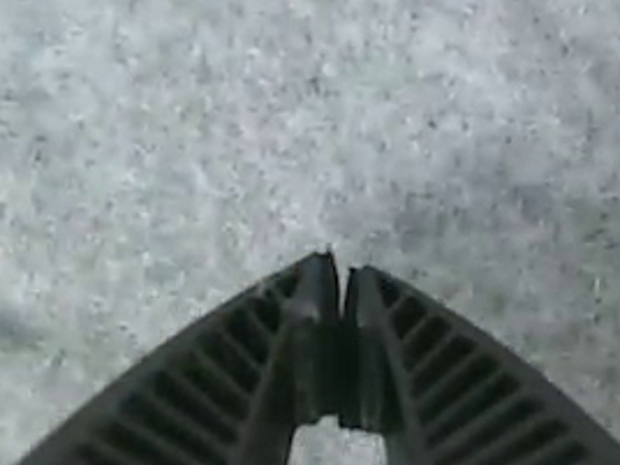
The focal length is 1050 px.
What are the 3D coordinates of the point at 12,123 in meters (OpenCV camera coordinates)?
(-0.042, -0.016, 0.153)

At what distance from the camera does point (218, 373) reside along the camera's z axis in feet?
0.36

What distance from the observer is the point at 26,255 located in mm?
154

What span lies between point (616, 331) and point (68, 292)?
78 millimetres

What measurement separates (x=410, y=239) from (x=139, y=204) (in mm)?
39

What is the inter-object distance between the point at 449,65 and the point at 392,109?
0.01m

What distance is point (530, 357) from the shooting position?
5.97 inches

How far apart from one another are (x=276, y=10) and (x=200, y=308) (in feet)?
0.14

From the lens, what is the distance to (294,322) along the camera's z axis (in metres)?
0.12

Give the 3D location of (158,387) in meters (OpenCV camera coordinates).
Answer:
(-0.015, 0.015, 0.108)

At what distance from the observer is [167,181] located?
15.3cm

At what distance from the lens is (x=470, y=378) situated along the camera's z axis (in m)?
0.11

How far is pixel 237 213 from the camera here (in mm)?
152

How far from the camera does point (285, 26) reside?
15.1 centimetres

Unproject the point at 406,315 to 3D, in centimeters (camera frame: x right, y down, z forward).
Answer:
(1.1, 0.9, 12.0)

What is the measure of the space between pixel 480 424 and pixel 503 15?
0.233ft

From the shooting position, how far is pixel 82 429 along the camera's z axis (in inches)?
3.96

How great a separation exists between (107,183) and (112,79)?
0.049 feet
